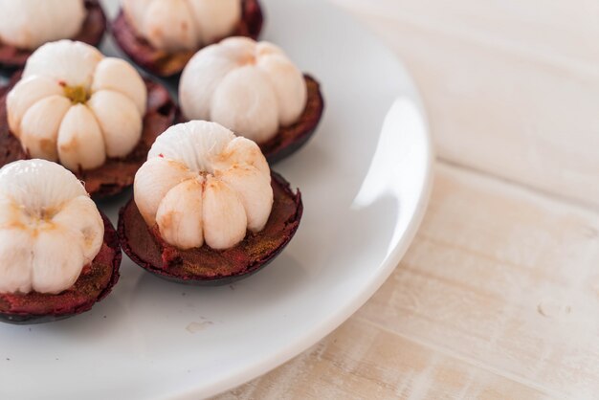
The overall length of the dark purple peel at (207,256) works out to 53 millimeters.
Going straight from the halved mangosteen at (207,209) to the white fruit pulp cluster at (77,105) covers 65 millimeters.
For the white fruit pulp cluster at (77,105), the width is 46 millimeters.
